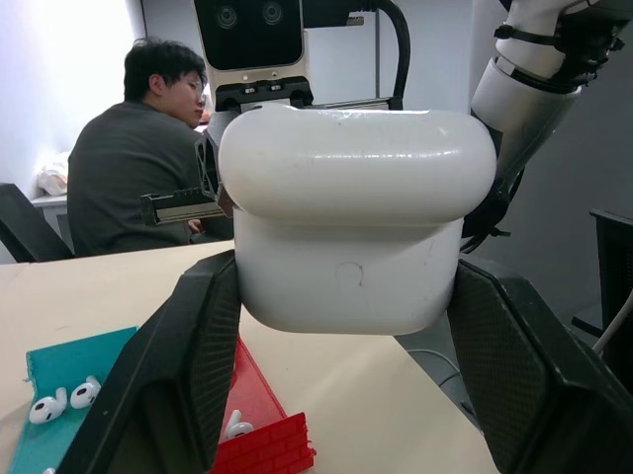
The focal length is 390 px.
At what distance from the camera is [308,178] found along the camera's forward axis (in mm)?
72

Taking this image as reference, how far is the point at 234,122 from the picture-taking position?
7.8 cm

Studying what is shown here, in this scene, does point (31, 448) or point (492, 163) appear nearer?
point (492, 163)

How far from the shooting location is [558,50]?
0.243 meters

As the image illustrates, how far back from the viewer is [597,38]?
9.16 inches

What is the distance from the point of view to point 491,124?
295 millimetres

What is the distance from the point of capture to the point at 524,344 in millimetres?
62

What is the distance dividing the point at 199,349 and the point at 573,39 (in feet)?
0.938

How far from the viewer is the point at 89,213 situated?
877 millimetres

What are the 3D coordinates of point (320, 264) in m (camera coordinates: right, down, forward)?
(0.001, 0.006, 0.084)

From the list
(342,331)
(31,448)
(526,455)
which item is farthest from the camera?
(31,448)

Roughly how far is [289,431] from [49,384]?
218 millimetres

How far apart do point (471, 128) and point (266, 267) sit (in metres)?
0.051

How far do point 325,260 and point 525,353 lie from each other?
0.041 metres

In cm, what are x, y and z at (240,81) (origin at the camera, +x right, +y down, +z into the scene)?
(-3.2, -6.8, 16.6)

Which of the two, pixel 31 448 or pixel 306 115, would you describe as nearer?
pixel 306 115

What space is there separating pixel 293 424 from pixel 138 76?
981 millimetres

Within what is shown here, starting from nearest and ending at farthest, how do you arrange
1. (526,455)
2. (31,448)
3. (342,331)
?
(526,455) → (342,331) → (31,448)

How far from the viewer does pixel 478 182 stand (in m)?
0.074

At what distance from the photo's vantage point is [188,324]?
66 mm

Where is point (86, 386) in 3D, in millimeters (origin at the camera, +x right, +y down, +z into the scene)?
(-175, 113, 291)

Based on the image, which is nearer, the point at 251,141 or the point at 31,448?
the point at 251,141

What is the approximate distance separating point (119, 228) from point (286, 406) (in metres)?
0.756
